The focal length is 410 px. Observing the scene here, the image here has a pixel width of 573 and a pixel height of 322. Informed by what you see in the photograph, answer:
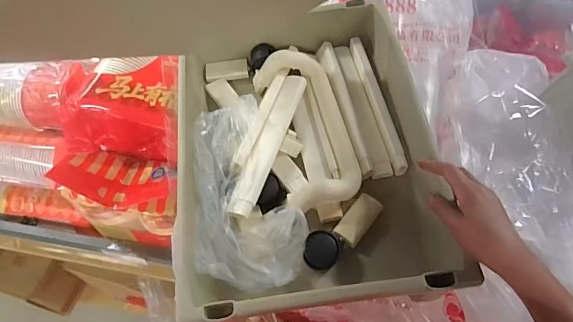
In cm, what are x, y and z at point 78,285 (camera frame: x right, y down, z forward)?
(-68.1, 40.6, 133.2)

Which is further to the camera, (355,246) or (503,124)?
(503,124)

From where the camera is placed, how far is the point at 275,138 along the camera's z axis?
1.905ft

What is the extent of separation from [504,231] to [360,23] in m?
0.404

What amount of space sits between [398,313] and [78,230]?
677 millimetres

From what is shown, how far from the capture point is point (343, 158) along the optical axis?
22.59 inches

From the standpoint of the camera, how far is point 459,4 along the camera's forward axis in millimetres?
776

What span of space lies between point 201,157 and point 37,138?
45.3cm

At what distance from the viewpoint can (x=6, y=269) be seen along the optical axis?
1.267m

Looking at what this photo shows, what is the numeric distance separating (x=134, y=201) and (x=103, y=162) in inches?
4.23

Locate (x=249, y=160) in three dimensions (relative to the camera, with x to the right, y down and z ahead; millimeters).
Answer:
(-50, 0, 558)

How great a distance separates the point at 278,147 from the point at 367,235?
17.4 centimetres

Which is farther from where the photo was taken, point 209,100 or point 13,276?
point 13,276

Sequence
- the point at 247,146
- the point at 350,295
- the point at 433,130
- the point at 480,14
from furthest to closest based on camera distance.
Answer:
the point at 480,14 > the point at 433,130 > the point at 247,146 > the point at 350,295

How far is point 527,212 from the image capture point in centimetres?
55.9

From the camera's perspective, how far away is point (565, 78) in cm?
61.8

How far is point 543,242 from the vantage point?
0.537 m

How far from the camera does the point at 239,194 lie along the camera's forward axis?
53.8cm

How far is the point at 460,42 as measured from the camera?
747 mm

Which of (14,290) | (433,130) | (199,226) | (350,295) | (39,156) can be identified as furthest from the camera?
(14,290)

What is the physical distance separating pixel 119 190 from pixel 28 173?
0.259 meters

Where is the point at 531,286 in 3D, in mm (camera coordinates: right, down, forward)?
(237, 122, 397)
